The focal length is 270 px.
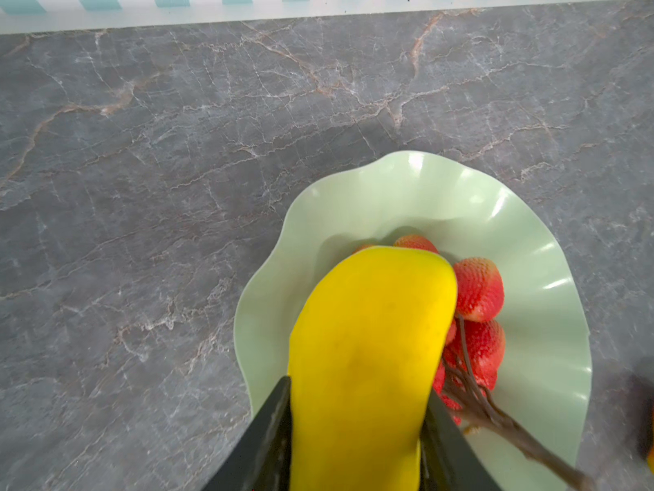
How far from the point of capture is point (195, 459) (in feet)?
0.65

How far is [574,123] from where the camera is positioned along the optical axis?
10.96 inches

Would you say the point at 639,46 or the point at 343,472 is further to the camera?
the point at 639,46

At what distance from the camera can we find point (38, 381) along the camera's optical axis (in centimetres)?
19.6

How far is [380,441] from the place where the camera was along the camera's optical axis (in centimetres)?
6.9

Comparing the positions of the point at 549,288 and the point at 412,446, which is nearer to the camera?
the point at 412,446

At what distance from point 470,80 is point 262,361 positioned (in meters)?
0.31

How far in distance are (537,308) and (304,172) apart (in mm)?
208

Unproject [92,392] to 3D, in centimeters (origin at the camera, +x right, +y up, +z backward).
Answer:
(-15.5, -9.1, -19.7)

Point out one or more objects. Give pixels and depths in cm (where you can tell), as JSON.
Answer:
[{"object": "long yellow fruit", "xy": [369, 340]}, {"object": "pale green fruit bowl", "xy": [549, 262], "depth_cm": 18.8}]

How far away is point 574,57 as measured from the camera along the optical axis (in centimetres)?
29.4

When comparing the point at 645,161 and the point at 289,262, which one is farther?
the point at 645,161

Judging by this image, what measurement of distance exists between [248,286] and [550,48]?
0.40 metres

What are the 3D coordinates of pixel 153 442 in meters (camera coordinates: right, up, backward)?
(-0.115, -0.123, -0.196)

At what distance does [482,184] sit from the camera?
0.19m

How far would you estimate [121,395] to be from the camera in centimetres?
19.9

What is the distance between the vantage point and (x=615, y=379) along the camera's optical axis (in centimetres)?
23.8

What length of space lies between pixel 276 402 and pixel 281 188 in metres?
0.17
